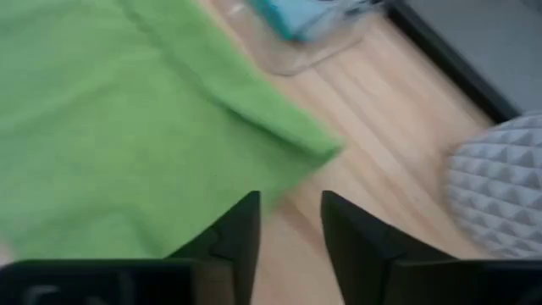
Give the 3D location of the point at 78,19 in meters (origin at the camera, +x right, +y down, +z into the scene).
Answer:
(-0.187, -0.130, 0.264)

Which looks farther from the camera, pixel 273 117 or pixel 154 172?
pixel 273 117

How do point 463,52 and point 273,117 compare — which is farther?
point 463,52

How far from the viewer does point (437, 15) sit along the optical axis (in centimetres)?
34.6

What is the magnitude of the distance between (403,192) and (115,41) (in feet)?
1.044

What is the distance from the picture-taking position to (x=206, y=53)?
279 mm

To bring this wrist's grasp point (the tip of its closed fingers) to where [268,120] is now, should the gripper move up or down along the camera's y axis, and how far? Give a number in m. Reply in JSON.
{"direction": "up", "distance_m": 0.050}

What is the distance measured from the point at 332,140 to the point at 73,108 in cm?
23.6

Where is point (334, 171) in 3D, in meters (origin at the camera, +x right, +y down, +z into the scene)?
(0.061, 0.017, 0.264)

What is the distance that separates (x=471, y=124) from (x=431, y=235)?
14.8 centimetres

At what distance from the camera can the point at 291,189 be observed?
250 mm

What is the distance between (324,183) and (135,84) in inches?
7.85

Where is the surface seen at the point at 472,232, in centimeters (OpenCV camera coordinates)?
(18.7, 7.3, 25.2)

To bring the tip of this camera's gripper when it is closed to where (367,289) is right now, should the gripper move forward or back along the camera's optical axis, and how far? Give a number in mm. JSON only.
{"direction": "back", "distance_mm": 34}

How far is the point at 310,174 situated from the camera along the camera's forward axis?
0.258 m

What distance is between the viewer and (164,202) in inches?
8.87

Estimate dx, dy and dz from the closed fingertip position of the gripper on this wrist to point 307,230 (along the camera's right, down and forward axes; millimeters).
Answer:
(22, 49, 131)

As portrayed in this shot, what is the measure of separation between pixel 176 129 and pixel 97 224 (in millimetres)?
98

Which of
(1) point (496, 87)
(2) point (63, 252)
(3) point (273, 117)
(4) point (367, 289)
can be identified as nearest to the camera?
(4) point (367, 289)

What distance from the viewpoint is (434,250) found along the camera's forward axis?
65 millimetres

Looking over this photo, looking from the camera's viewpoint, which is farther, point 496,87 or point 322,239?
point 496,87

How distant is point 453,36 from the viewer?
33.7cm

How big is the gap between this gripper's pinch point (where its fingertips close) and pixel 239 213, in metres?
0.033

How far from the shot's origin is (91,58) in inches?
9.99

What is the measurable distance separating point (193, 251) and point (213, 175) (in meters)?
0.182

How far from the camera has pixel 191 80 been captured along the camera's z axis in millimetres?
266

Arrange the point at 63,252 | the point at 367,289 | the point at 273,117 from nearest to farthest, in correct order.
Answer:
the point at 367,289 → the point at 63,252 → the point at 273,117
